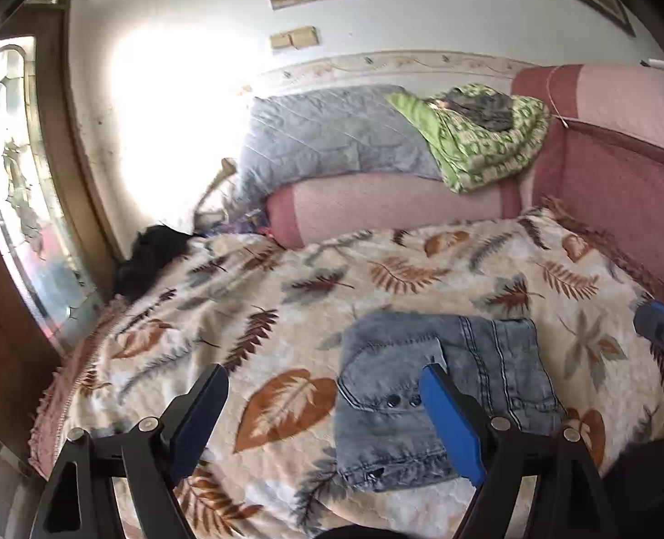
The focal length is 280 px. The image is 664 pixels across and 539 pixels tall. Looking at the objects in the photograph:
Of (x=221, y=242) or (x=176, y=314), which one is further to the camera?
(x=221, y=242)

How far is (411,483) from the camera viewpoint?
0.200 metres

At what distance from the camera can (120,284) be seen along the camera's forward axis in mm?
652

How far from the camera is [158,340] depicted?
46.8 cm

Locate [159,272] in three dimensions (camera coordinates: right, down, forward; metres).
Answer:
(-0.538, -0.002, 0.756)

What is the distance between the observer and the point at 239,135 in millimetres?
937

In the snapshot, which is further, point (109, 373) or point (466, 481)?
point (109, 373)

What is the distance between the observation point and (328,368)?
372 millimetres

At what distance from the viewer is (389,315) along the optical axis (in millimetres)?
386

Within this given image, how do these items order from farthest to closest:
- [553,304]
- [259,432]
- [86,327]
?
1. [86,327]
2. [553,304]
3. [259,432]

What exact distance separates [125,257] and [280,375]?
1204 millimetres

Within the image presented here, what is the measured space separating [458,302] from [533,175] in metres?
0.610

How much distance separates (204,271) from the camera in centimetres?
70.7

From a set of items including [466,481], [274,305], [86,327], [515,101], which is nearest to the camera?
[466,481]

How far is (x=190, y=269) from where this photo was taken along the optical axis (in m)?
0.738

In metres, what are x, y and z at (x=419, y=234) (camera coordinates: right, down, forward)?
(0.235, -0.096, 0.724)

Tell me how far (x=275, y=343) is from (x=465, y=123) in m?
0.716

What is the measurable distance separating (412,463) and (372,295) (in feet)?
1.123

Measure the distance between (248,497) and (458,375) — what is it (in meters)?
0.264

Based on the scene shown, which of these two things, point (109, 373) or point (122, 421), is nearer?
point (122, 421)

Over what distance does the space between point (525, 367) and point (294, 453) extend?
28.1cm

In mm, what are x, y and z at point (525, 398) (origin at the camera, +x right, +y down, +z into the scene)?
(209, 132, 223)

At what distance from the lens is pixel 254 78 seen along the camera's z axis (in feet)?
2.743
